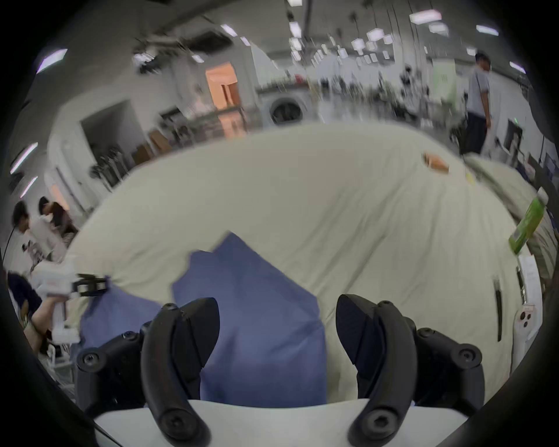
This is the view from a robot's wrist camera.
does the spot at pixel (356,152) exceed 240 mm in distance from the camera yep
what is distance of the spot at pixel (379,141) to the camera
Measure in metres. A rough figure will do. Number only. 0.44
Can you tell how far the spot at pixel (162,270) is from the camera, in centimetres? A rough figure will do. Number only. 25
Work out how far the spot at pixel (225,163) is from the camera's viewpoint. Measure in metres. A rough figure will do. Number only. 0.49
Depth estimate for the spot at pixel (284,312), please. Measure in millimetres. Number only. 168
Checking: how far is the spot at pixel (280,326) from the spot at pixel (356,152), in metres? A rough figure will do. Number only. 0.45
